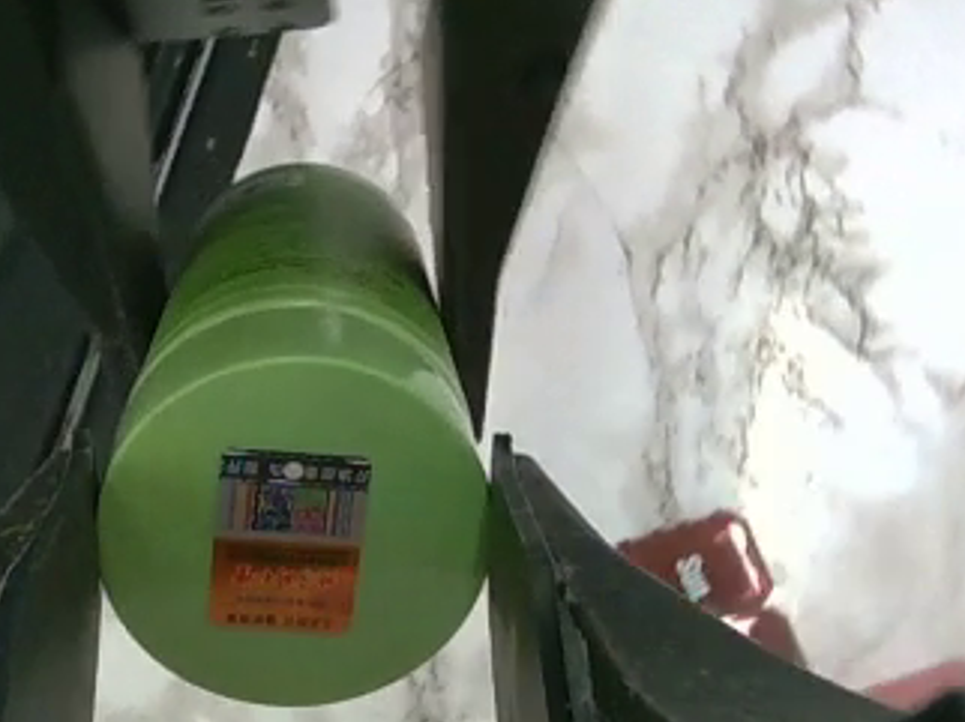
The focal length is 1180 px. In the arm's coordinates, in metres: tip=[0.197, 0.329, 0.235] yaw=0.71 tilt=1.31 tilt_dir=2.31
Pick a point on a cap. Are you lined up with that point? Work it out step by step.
Cap: at (292, 507)
Going straight down, the gripper lands at: (301, 488)
Offset right in the picture ~ 0.000 m
Offset up in the picture ~ -0.005 m
Picture right, in the arm's axes = (cos(yaw), sin(yaw)) = (cos(0.71), sin(0.71)) = (0.758, 0.652)
Picture up, in the arm's axes = (-sin(yaw), cos(yaw)) = (-0.652, 0.758)
Move = offset right * picture right + offset up * picture up = 0.000 * (0.758, 0.652) + (-0.005) * (-0.652, 0.758) = (0.003, -0.004) m
Target = tip + move = (0.197, 0.329) + (0.003, -0.004) = (0.200, 0.325) m
Distance to move = sqrt(0.003**2 + (-0.004)**2) = 0.005 m
Lined up (within 0.02 m)? 0.005 < 0.02, so yes
